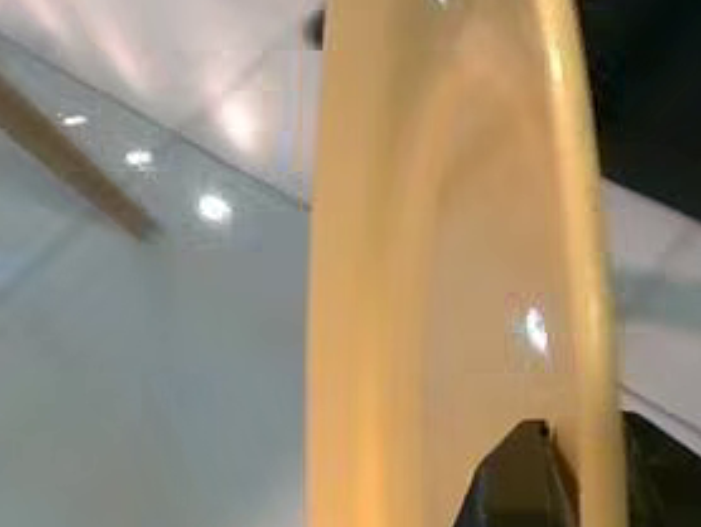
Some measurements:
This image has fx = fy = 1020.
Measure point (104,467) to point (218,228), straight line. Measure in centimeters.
26.3cm

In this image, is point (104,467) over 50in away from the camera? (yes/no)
no

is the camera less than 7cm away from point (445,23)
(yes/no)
no

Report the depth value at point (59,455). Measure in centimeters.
93.1cm

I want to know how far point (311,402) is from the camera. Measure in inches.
8.4in

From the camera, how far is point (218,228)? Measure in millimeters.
1039mm

